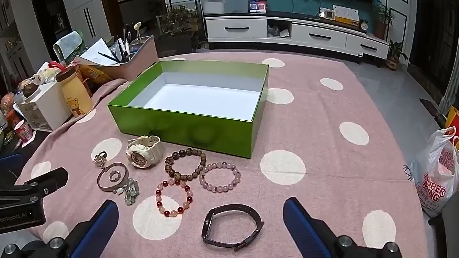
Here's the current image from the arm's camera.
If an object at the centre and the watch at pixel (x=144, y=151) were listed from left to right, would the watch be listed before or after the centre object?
Before
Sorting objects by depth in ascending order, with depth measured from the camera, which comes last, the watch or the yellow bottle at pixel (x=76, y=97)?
The yellow bottle
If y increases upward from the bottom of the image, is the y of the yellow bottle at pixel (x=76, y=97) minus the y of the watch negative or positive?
Positive
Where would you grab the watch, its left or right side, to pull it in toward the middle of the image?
Right
